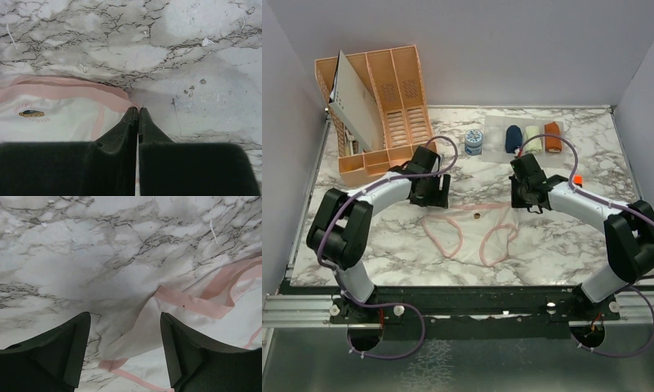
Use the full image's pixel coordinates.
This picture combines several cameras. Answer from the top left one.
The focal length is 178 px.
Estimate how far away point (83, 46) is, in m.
0.175
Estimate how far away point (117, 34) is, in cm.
16.8
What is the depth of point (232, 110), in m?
0.179
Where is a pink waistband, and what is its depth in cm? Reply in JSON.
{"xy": [68, 92], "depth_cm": 18.5}
